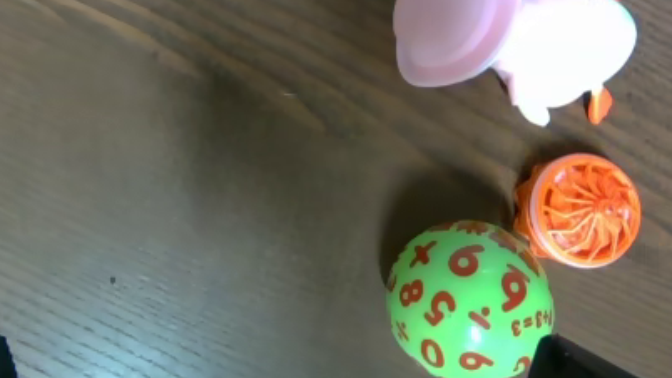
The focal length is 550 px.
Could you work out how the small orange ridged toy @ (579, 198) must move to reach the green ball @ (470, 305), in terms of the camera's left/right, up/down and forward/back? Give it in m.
0.068 to the left, 0.037 down, 0.047 back

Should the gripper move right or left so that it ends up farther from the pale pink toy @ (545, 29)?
left

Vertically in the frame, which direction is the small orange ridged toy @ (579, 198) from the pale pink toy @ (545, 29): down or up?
down

